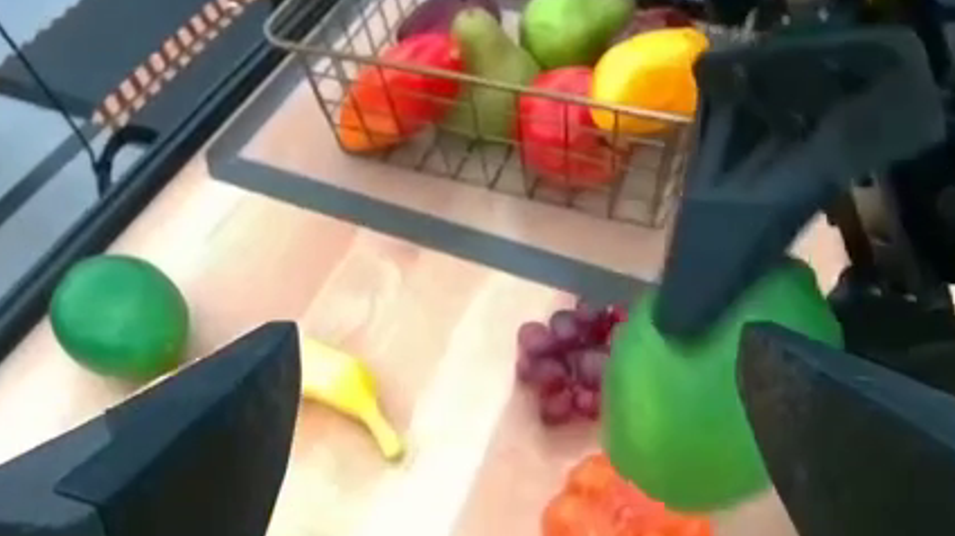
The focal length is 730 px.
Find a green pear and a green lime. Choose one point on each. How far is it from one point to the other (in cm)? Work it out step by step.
Green pear: at (575, 19), depth ≈ 52.3 cm
Green lime: at (120, 305), depth ≈ 40.1 cm
Offset across the image ≈ 33.3 cm
Depth offset = 52.3 − 40.1 = 12.2 cm
Total distance = √(offset across the image² + depth offset²) = √(33.3² + 12.2²) = 35.5 cm
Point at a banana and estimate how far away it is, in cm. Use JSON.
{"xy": [341, 383], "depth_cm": 39.7}
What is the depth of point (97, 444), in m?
0.068
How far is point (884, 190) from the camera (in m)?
0.196
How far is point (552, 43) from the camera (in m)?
0.525
